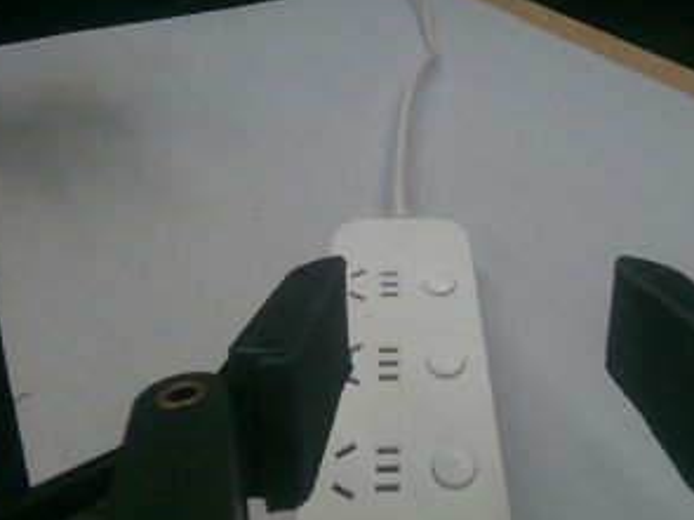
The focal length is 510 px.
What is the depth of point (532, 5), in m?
0.60
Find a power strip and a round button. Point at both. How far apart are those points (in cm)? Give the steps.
Power strip: pixel (410, 488), depth ≈ 16.5 cm
Round button: pixel (455, 464), depth ≈ 17.0 cm
Gap in the image plane ≈ 1.6 cm
Depth gap = 17.0 - 16.5 = 0.5 cm
Distance = √(gap in the image plane² + depth gap²) = √(1.6² + 0.5²) = 1.7 cm
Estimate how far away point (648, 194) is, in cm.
33.5
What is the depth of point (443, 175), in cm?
34.2
